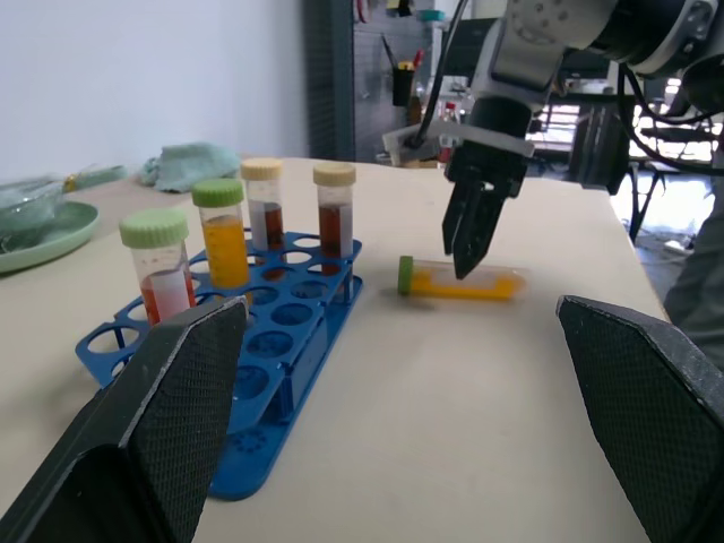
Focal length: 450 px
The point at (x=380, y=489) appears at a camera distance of 22.2 centimeters.
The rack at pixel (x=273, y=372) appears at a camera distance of 23.6 centimeters.
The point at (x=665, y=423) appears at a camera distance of 6.7 centimeters.
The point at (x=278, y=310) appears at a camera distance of 29.8 centimeters.
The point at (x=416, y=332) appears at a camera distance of 34.9 centimeters.
